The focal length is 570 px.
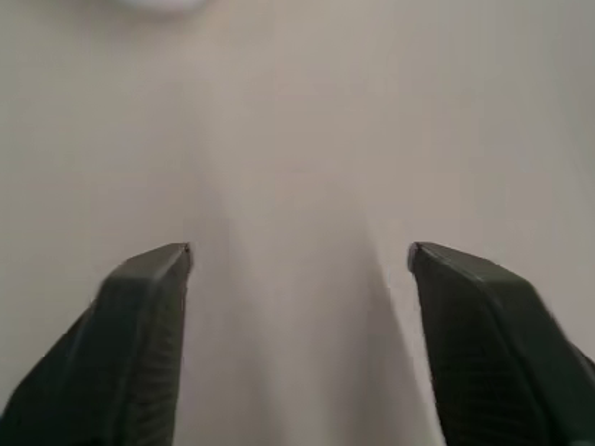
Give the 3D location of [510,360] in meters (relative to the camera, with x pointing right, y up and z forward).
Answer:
(0.024, -0.016, 0.065)

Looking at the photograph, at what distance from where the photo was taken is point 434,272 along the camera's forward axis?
9.1 centimetres

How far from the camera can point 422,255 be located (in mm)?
98

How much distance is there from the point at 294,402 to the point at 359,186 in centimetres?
4.7

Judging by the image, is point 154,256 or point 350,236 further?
point 350,236

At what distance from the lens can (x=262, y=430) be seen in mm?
105

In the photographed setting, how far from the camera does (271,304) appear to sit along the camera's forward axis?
113mm

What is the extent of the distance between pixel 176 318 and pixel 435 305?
0.040 meters

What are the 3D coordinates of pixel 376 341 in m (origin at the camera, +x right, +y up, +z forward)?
(0.015, -0.023, 0.109)

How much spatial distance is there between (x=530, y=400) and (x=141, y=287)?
4.7 cm

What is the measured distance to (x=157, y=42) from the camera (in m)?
0.133

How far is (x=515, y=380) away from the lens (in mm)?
64

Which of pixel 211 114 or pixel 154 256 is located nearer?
pixel 154 256

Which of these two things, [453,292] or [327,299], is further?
[327,299]

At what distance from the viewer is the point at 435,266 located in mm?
90

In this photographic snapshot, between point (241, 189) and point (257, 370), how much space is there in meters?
0.039

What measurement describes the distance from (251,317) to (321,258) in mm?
19

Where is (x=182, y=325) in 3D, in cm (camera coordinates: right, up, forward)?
(-1.8, -1.6, 8.5)

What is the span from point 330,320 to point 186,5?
81 millimetres

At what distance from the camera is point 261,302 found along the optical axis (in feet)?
0.373

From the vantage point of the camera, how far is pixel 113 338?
0.211 feet
